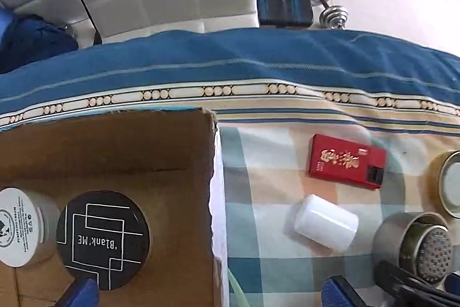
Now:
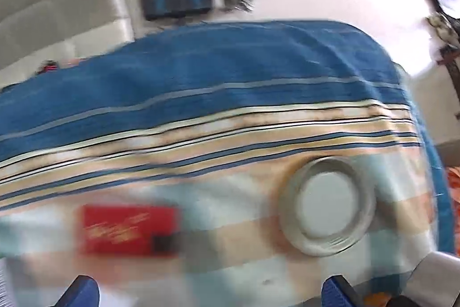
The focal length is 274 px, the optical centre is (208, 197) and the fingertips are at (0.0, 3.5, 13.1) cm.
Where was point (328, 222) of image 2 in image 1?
[458, 196]
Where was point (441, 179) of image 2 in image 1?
out of view
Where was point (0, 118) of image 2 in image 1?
[237, 46]
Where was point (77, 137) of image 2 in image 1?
[315, 82]
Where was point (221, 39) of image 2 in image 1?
[400, 48]
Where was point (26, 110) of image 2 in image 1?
[265, 48]
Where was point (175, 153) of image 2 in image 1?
[383, 113]
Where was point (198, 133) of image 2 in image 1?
[398, 105]
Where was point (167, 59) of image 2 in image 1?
[373, 50]
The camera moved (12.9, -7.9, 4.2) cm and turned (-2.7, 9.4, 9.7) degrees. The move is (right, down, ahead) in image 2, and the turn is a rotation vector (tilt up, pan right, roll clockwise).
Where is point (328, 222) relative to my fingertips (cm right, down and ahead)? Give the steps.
Same point in image 1: (458, 196)
Lens distortion: too large to triangulate
Estimated depth ≈ 18.4 cm
Right of the camera ≈ 8.7 cm
Down from the camera ≈ 1.8 cm
Offset = (right, down, depth) - fingertips = (8.7, 1.8, 18.4) - (0.0, 3.5, 13.1) = (8.7, -1.7, 5.3) cm
Would closing now pinch that exact spot? no
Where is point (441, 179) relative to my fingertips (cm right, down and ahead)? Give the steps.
Same point in image 1: out of view, so can't triangulate
Estimated depth ≈ 18.9 cm
Right of the camera ≈ 22.0 cm
Down from the camera ≈ -1.7 cm
Offset = (right, down, depth) - fingertips = (22.0, -1.7, 18.9) - (0.0, 3.5, 13.1) = (22.0, -5.2, 5.8) cm
Would closing now pinch that exact spot? no
